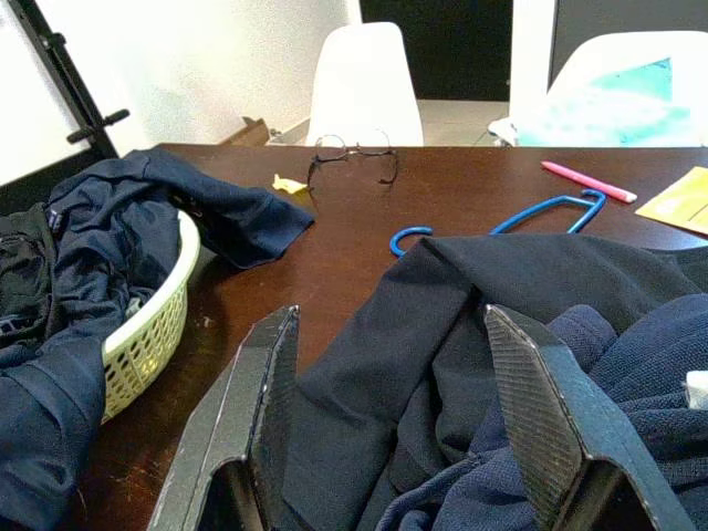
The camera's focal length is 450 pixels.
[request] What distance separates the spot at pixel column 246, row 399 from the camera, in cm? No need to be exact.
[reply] about 8 cm
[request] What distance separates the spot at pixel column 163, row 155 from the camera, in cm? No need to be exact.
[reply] about 48 cm
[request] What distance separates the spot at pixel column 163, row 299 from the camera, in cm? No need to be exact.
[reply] about 34 cm
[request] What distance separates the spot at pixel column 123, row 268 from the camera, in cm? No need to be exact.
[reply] about 41 cm
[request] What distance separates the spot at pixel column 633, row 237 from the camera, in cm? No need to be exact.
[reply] about 44 cm
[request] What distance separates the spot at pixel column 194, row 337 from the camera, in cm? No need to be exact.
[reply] about 44 cm
